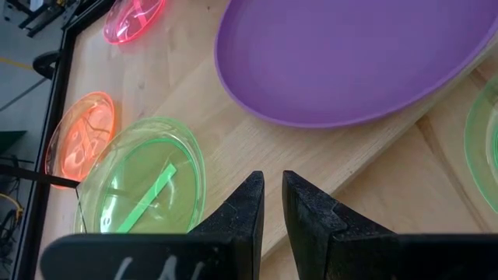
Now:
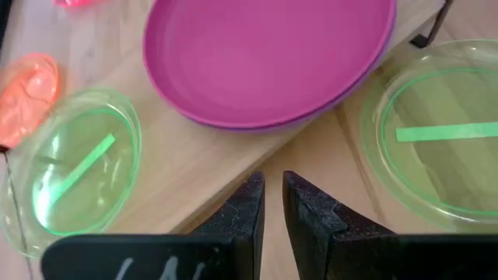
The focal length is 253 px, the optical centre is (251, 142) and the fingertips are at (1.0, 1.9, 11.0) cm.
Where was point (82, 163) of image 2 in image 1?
[146, 195]
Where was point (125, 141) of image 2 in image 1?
[187, 169]
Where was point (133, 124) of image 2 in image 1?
[193, 151]
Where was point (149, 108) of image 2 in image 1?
[209, 133]
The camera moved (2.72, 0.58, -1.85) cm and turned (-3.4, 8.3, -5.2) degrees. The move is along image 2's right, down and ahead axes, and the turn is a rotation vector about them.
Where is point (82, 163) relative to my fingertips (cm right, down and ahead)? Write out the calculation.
Same point in image 1: (146, 195)
Lens distortion: small, but the point shifts too little to triangulate reliably
Depth ≈ 24.8 cm
Right of the camera ≈ -16.8 cm
Down from the camera ≈ 2.1 cm
Offset = (right, down, depth) - fingertips = (-16.8, 2.1, 24.8) - (1.0, 1.9, 11.0) = (-17.8, 0.2, 13.8) cm
If I closed now, would that point be between the fingertips? no
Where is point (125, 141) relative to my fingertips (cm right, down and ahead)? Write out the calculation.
Same point in image 1: (187, 169)
Lens distortion: small
Corrected for the turn = (187, 169) rotated by (3.4, -8.3, 5.2) degrees = (145, 147)
Parallax in x = 145 - 125 = 20 px
Pixels from centre = 145 - 251 = -106 px
Depth = (focal length · move right - pixels from centre · move ahead) / parallax = (253 · 2.72 - (-106) · (-1.85)) / 20 = (688.16 - 196.1) / 20 = 492.06 / 20 = 24.6 cm
Right of the camera = (x - centre x) · depth / focal length = (125 - 251) · 24.6 / 253 = -12.3 cm
Down from the camera = (y - centre y) · depth / focal length = (141 - 142) · 24.6 / 253 = -0.1 cm
Offset = (right, down, depth) - fingertips = (-12.3, -0.1, 24.6) - (1.0, 1.9, 11.0) = (-13.3, -2.0, 13.6) cm
If I closed now, would that point be between the fingertips? no
